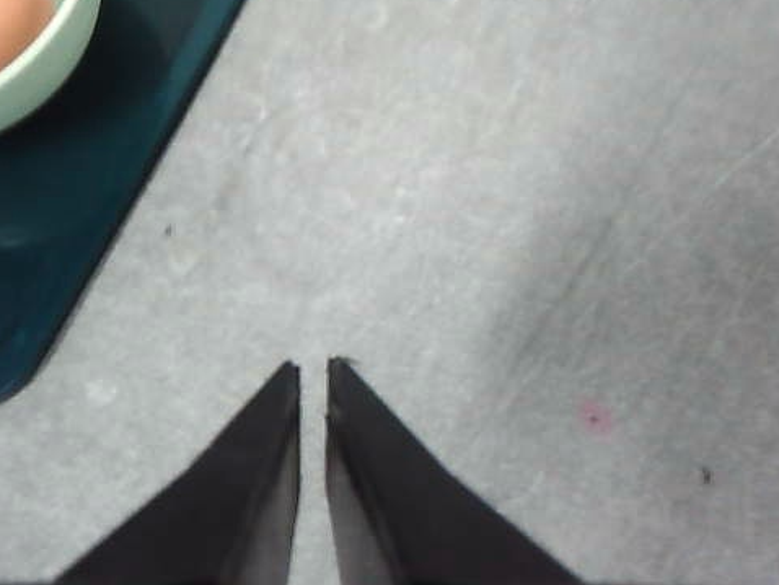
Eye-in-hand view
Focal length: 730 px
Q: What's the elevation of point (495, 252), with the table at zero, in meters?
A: 0.000 metres
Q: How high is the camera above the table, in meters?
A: 0.255 metres
